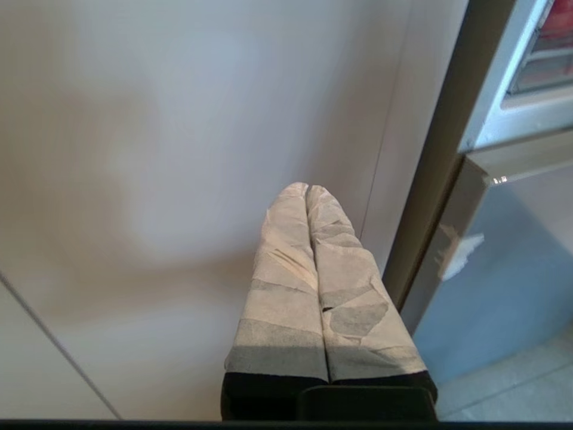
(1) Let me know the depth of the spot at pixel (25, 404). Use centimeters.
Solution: Around 58.3 centimeters
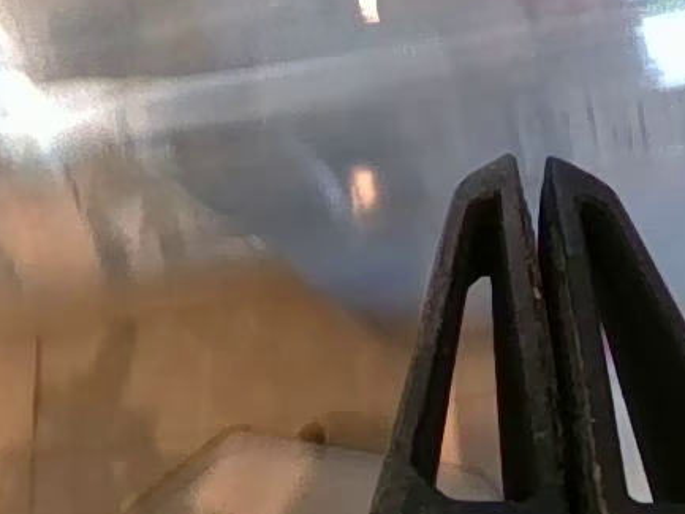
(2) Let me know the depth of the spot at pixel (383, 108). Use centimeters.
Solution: Around 57.0 centimeters
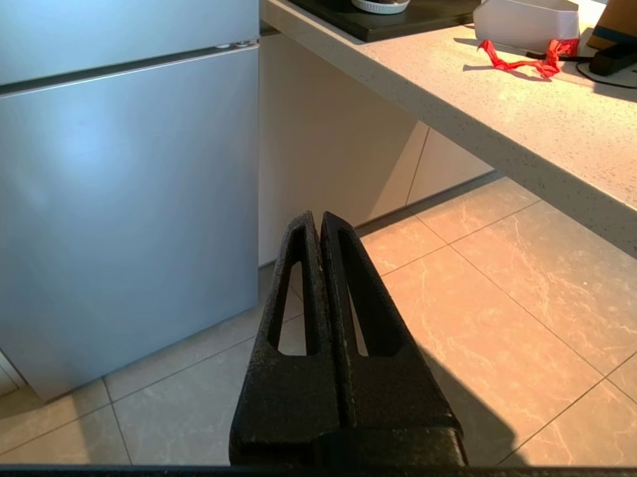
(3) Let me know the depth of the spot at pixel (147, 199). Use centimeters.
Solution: Around 83.5 centimeters
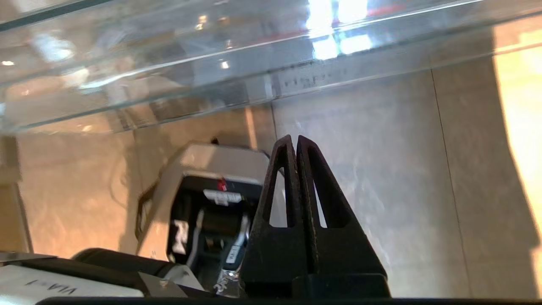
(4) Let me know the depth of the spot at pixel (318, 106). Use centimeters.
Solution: Around 109.7 centimeters
